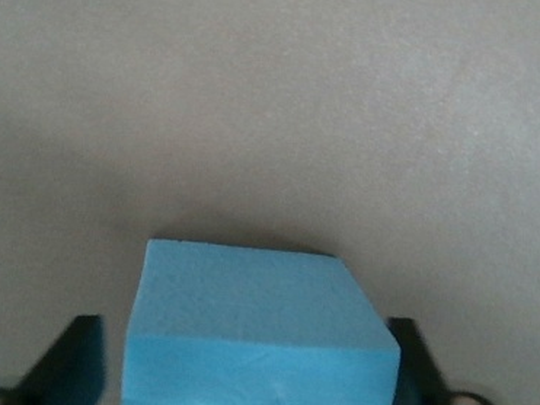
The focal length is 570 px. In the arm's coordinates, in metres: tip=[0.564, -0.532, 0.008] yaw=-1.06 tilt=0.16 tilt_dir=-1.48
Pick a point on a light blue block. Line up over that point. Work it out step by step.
Light blue block: at (253, 370)
Where the gripper would land: (244, 356)
Gap right in the image ≈ -0.001 m
Gap up in the image ≈ 0.022 m, after correcting for the viewing angle (in raw pixels, the point is below the landing spot)
Image right, in the arm's axes = (cos(yaw), sin(yaw)) = (cos(-1.06), sin(-1.06)) = (0.489, -0.872)
Image up, in the arm's axes = (-sin(yaw), cos(yaw)) = (0.872, 0.489)
Move = gap right × image right + gap up × image up = -0.001 × (0.489, -0.872) + 0.022 × (0.872, 0.489) = (0.019, 0.012) m
Target = tip + move = (0.564, -0.532) + (0.019, 0.012) = (0.583, -0.520) m
Distance to move = √(0.019² + 0.012²) = 0.022 m
Lined up before moving (within 0.02 m)? 0.022 ≥ 0.02, so no
